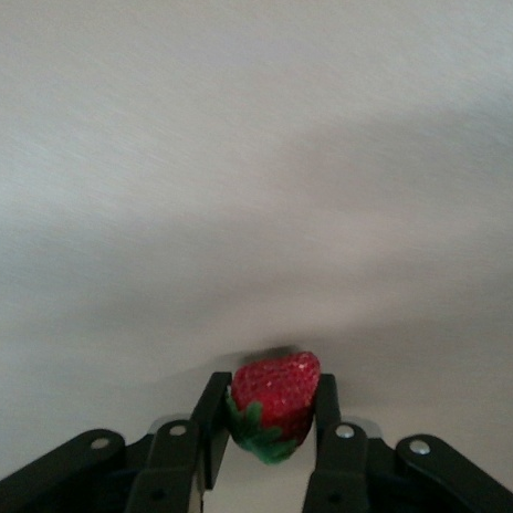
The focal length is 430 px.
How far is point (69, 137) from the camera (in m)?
0.14
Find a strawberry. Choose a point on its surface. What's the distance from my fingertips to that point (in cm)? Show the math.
Where the fingertips would meet: at (271, 414), depth: about 16.4 cm
Strawberry: at (272, 405), depth: about 13.0 cm
Forward = object depth - fingertip depth = 13.0 - 16.4 = -3.4 cm
Right of the fingertips: about 0.2 cm
Down from the fingertips: about -1.6 cm
Total distance = sqrt(forward^2 + right^2 + down^2) = sqrt((-3.4)^2 + 0.2^2 + (-1.6)^2) = 3.8 cm
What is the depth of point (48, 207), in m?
0.15
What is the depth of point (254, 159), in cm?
14.4
